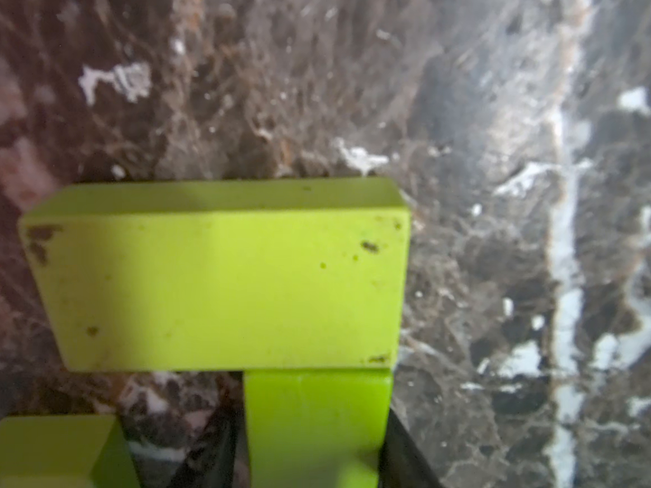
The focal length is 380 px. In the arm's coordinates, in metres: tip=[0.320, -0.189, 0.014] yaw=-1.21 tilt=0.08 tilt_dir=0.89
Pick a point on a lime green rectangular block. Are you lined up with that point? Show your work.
Lime green rectangular block: pixel (315, 414)
Where the gripper would land: (300, 427)
Error right in the picture: about 0.004 m
Error up in the picture: about 0.021 m
Picture right, in the arm's axes = (cos(yaw), sin(yaw)) = (cos(-1.21), sin(-1.21)) = (0.353, -0.936)
Picture up, in the arm's axes = (-sin(yaw), cos(yaw)) = (0.936, 0.353)
Move = error right * picture right + error up * picture up = 0.004 * (0.353, -0.936) + 0.021 * (0.936, 0.353) = (0.021, 0.004) m
New position = tip + move = (0.320, -0.189) + (0.021, 0.004) = (0.341, -0.185) m
Length of the move = sqrt(0.021^2 + 0.004^2) = 0.021 m
Lined up (within 0.02 m)? 0.021 >= 0.02, so no
